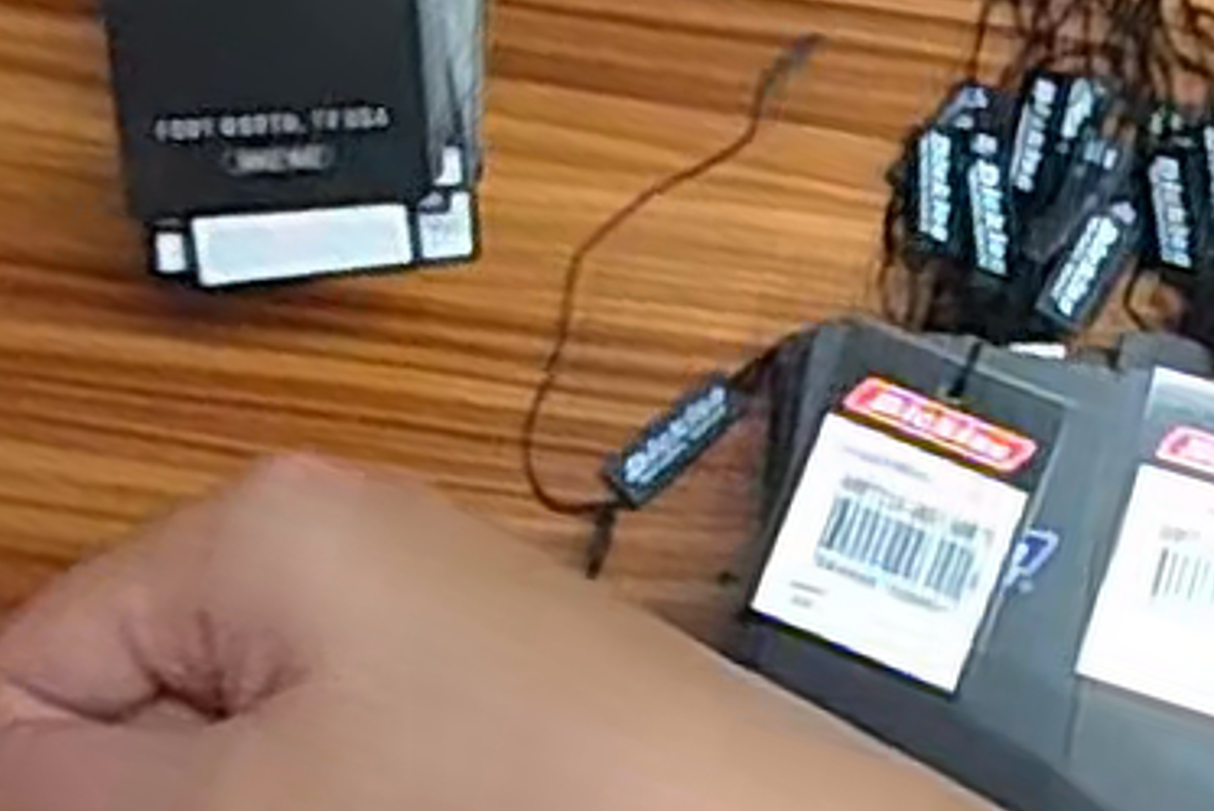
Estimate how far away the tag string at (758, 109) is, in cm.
36.4
